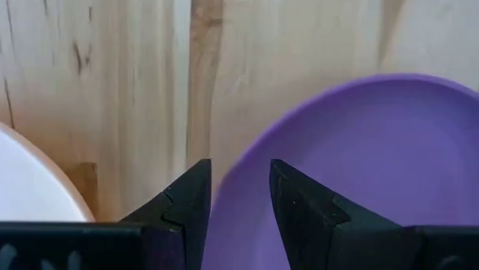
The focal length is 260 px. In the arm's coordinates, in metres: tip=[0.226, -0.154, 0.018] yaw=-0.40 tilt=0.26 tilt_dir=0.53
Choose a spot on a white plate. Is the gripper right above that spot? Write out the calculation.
White plate: at (16, 188)
Where the gripper would land: (228, 151)
Error right in the image: about -0.102 m
Error up in the image: about -0.011 m
Image right, in the arm's axes = (cos(yaw), sin(yaw)) = (cos(-0.40), sin(-0.40)) = (0.921, -0.389)
Image up, in the arm's axes = (-sin(yaw), cos(yaw)) = (0.389, 0.921)
Move = error right * image right + error up * image up = -0.102 * (0.921, -0.389) + (-0.011) * (0.389, 0.921) = (-0.098, 0.030) m
Goal = tip + move = (0.226, -0.154) + (-0.098, 0.030) = (0.128, -0.124) m
Length of the move = sqrt((-0.098)^2 + 0.030^2) = 0.102 m
Lined up (within 0.02 m)? 0.102 >= 0.02, so no
